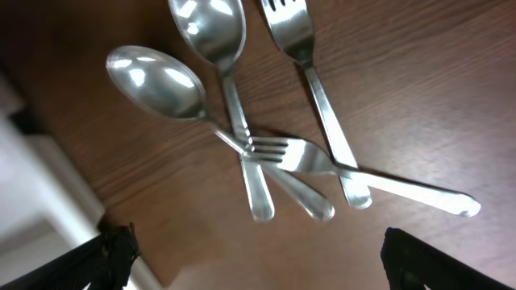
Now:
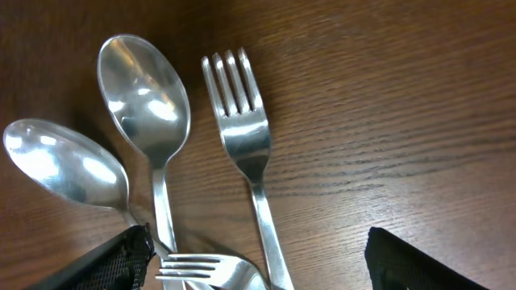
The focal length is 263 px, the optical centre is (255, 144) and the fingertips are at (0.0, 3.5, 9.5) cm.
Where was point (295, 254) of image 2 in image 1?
[351, 128]
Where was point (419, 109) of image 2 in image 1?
out of view
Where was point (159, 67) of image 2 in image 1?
out of view
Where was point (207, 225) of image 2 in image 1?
[273, 118]
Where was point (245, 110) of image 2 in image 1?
[288, 2]
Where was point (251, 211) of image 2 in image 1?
[308, 95]
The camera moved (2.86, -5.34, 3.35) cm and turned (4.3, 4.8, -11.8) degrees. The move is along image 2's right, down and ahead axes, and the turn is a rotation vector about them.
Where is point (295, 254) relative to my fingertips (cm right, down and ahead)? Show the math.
In image 1: (351, 128)
Lens distortion: small
Corrected for the turn = (351, 128) rotated by (-4.3, -4.8, 11.8) degrees = (326, 165)
Parallax in y = 165 - 254 = -89 px
Pixels from centre = 165 - 144 = 21 px
Depth = (focal length × move down - pixels from centre × move ahead) / parallax = (263 × (-5.34) - 21 × 3.35) / (-89) = (-1404.42 - 70.35) / (-89) = -1474.77 / (-89) = 16.6 cm
Right of the camera = (x - centre x) × depth / focal length = (295 - 255) × 16.6 / 263 = 2.5 cm
Down from the camera = (y - centre y) × depth / focal length = (254 - 144) × 16.6 / 263 = 6.9 cm
From the fingertips = (right, down, depth) - fingertips = (2.5, 6.9, 16.6) - (0.0, 3.5, 9.5) = (2.5, 3.4, 7.1) cm
Between the fingers? no
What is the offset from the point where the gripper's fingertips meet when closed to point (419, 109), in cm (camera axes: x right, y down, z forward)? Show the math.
In image 1: out of view, so can't triangulate
Depth ≈ 14.0 cm
Right of the camera = (x - centre x) × depth / focal length = (419 - 255) × 14.0 / 263 = 8.7 cm
Down from the camera = (y - centre y) × depth / focal length = (109 - 144) × 14.0 / 263 = -1.9 cm
From the fingertips = (right, down, depth) - fingertips = (8.7, -1.9, 14.0) - (0.0, 3.5, 9.5) = (8.7, -5.4, 4.5) cm
Between the fingers? no
